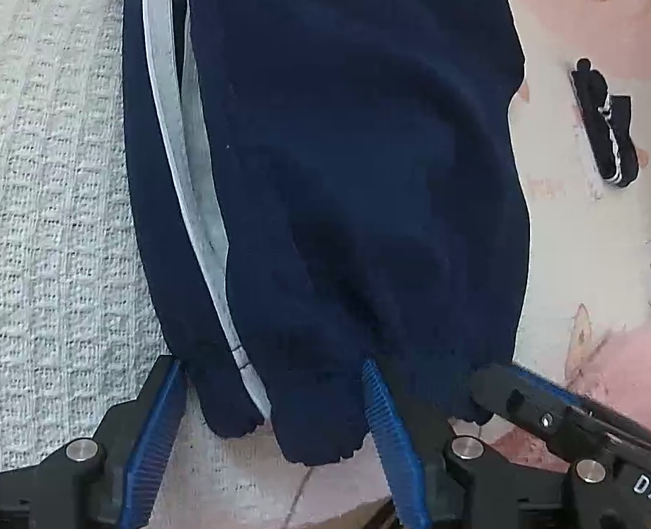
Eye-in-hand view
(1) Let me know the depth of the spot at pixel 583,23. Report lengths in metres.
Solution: 0.531 metres
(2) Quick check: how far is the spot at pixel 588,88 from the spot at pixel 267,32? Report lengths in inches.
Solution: 18.3 inches
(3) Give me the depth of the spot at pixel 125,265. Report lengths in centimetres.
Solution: 11.6 centimetres
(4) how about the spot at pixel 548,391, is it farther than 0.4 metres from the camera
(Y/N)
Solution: N
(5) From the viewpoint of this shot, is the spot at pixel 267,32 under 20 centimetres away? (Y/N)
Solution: Y
